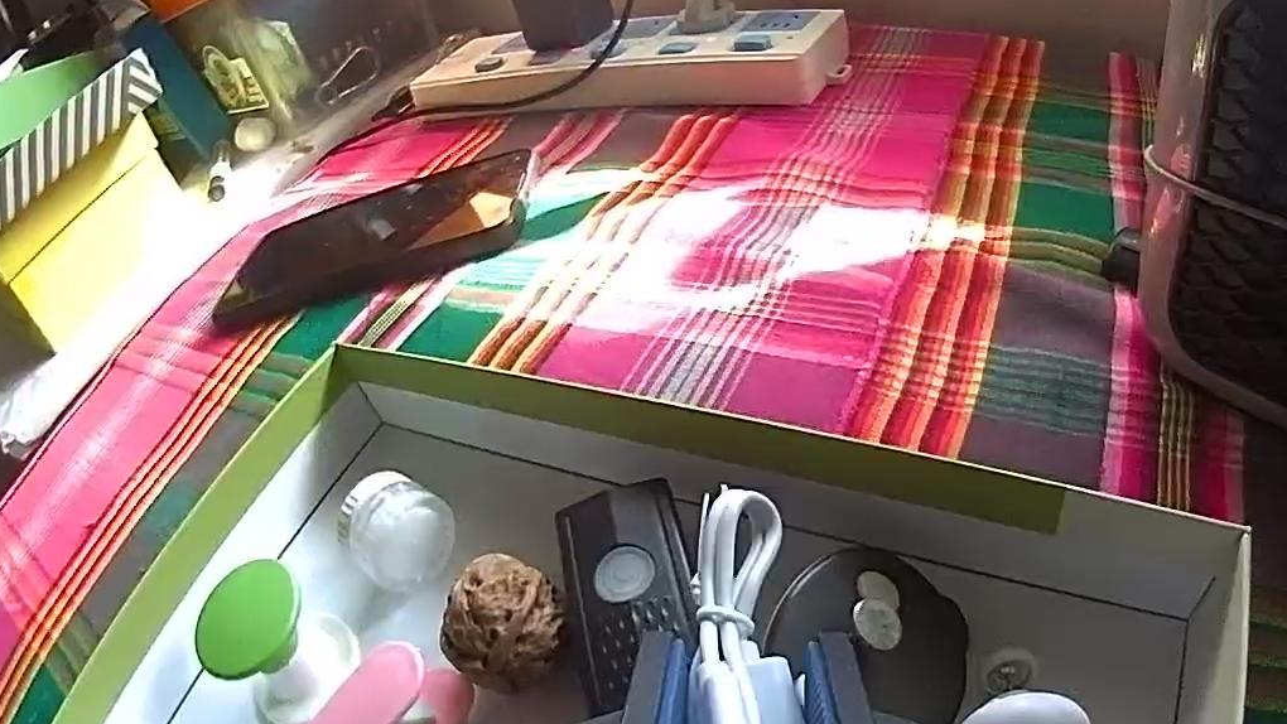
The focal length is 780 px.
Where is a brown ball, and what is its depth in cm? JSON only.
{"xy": [506, 614], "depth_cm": 15.0}
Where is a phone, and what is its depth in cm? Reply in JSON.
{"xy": [458, 216], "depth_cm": 29.7}
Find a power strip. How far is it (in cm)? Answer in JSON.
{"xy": [774, 56], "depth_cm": 32.0}
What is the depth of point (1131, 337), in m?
0.205
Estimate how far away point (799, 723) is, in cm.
11.0
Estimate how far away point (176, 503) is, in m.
0.237
